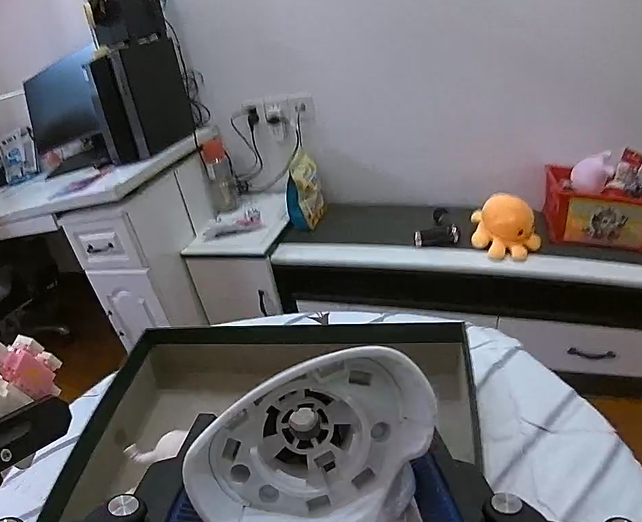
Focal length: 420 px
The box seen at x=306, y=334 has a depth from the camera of 0.335 m.
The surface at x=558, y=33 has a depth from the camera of 0.942 m.
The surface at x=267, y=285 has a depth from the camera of 1.233 m.
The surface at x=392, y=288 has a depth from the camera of 1.119 m.
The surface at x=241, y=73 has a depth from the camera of 1.299 m.
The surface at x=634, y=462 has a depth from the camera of 0.219 m.
